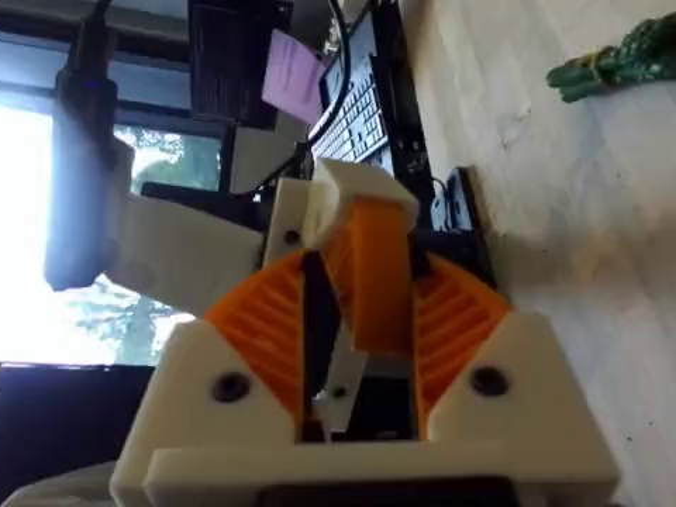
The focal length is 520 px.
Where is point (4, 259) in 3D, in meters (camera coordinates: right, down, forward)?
(-1.650, 0.031, 2.572)

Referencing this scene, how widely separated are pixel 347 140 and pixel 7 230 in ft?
7.804

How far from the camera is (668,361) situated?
26.5cm

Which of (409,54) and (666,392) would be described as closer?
(666,392)

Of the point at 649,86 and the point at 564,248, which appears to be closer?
the point at 649,86

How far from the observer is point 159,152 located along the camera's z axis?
331.6 cm

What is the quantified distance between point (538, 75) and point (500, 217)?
0.394ft

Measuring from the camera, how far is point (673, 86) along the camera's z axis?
0.282 meters

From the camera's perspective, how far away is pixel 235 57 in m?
2.036

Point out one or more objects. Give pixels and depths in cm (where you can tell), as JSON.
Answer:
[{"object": "white holder", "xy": [342, 190]}, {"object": "green vegetable", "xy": [628, 52], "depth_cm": 27.5}]

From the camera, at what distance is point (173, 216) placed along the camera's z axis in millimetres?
292

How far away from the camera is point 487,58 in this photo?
1.660ft

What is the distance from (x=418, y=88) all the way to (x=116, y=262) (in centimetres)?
52.0

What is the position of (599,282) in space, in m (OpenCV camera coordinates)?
(0.164, 0.018, 0.320)

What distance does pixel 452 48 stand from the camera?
23.63 inches

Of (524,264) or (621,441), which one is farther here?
(524,264)

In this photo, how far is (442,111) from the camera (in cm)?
60.7

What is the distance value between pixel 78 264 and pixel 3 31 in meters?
2.999
